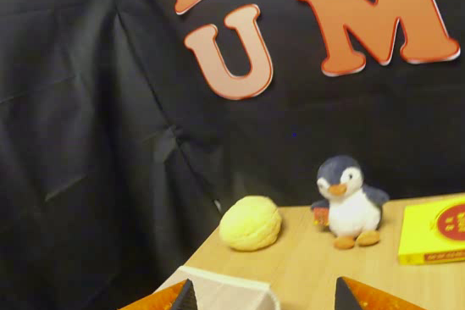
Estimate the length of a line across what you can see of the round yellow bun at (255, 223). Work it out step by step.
Actual size ≈ 15.0 cm
Edge pixels: (220, 223), (280, 223)
Apparent size = 280 − 220 = 60 px
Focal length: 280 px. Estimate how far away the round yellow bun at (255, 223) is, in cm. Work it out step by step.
Distance = focal length × actual size / apparent size = 280 × 15.0 / 60 = 70.0 cm
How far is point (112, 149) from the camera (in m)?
0.924
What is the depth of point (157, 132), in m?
1.036
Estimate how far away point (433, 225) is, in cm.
50.3
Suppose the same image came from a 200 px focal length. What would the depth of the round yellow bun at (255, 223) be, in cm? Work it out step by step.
Distance = focal length × actual size / apparent size = 200 × 15.0 / 60 = 50.0 cm
